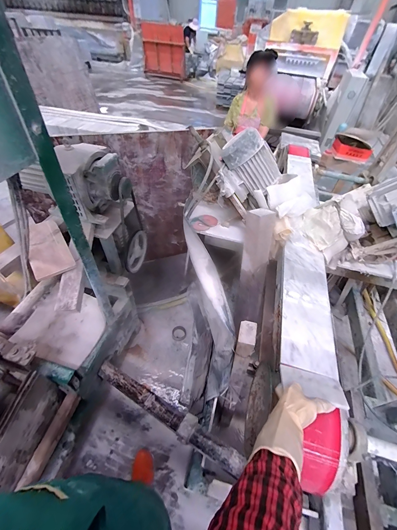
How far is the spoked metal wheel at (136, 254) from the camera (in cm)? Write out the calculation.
Edge pixels: (141, 229), (131, 273)
Actual span ≈ 22.0 cm
Span in the image = √((141 - 131)² + (273 - 229)²) = 45 px
Focal length ≈ 230 px
Distance = focal length × actual span / span in the image = 230 × 22.0 / 45 = 112.4 cm
